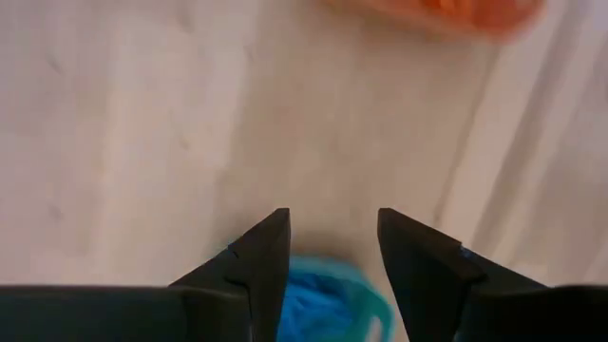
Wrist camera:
### So how far away from us is the point at column 582, row 125 in this picture, in inches?
10.7 inches

### Estimate the camera's range to the point at column 248, row 267. Use inches.
2.5 inches

### Distance between the point at column 263, row 230 and the point at column 582, row 125 please
Use inches.
12.7 inches

### how far away is the point at column 545, row 61 from the camera in this shot
Use inches.
10.0 inches

### Give me the range from the camera to the point at column 142, row 94. Use inches.
8.9 inches

